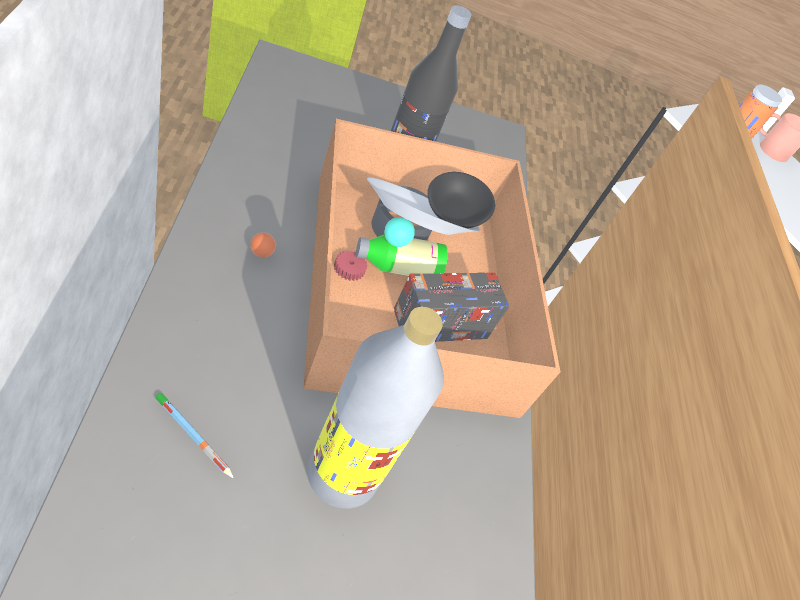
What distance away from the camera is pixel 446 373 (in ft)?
2.83

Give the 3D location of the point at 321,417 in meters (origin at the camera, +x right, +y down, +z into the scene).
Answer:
(-0.098, 0.146, 0.866)

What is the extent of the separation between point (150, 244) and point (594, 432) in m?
1.16

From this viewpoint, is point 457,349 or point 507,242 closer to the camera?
point 457,349

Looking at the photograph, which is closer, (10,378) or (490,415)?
(490,415)

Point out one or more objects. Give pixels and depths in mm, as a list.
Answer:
- box (455, 302): 935 mm
- ball (399, 232): 971 mm

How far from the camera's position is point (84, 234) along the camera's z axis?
1215mm

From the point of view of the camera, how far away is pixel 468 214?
1056 mm

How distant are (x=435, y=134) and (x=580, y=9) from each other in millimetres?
2801

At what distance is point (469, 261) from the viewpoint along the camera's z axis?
3.645ft

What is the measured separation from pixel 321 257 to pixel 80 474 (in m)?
0.39

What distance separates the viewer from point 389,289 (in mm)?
1025

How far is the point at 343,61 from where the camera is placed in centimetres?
230.6

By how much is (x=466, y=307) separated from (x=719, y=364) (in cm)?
42.6

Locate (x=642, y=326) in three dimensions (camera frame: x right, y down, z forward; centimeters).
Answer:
(45.9, 5.0, 131.9)

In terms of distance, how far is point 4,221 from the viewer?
88.3 centimetres

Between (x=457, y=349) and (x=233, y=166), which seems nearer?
(x=457, y=349)

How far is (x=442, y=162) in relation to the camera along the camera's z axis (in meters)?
1.11
